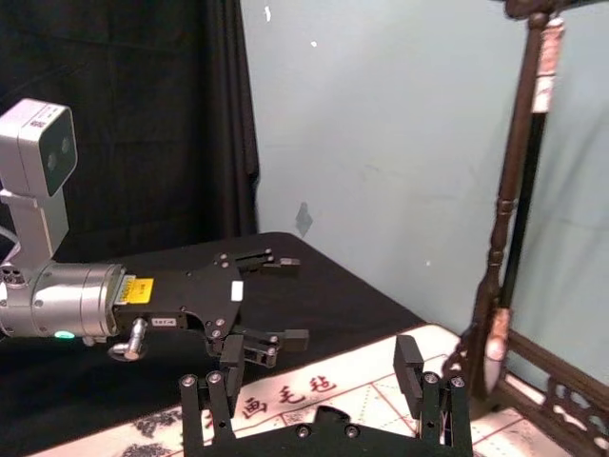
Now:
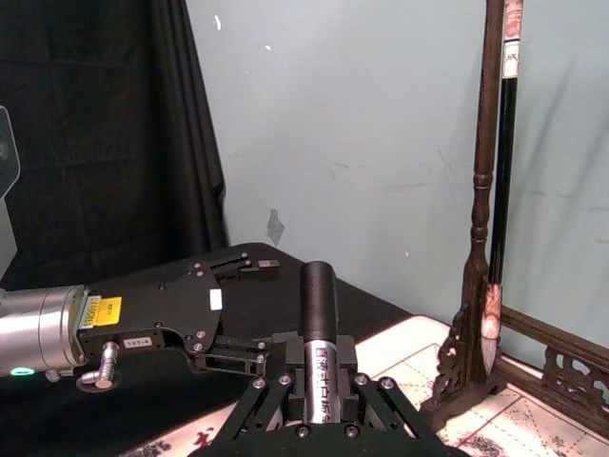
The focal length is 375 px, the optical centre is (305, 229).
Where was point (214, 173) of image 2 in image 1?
[251, 161]
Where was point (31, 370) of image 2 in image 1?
[72, 335]
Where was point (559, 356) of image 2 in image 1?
[560, 387]
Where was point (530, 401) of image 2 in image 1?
[530, 424]
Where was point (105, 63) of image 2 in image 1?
[158, 47]
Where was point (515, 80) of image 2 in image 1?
[544, 115]
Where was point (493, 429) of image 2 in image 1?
[488, 446]
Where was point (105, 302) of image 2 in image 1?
[138, 282]
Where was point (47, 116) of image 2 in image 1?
[101, 95]
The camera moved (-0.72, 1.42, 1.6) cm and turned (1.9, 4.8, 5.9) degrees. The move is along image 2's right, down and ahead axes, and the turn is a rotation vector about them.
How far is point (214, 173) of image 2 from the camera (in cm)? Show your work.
In image 1: (251, 161)
Lens distortion: small
With the camera's turn undone = (251, 161) rotated by (-1.9, -4.8, -5.9) degrees = (213, 180)
Parallax in y = 180 - 173 = 7 px, too small to triangulate
Depth by eye ≈ 83.3 cm
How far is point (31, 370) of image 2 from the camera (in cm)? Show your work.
In image 1: (72, 335)
Lens distortion: small
With the camera's turn undone = (72, 335) rotated by (-1.9, -4.8, -5.9) degrees = (37, 382)
Parallax in y = 382 - 370 = 12 px
Pixels from centre = 382 - 229 = 153 px
Depth = (focal length · move down - pixels from centre · move ahead) / parallax = (375 · 1.42 - 153 · 1.6) / 12 = (532.5 - 244.8) / 12 = 287.7 / 12 = 24.0 cm
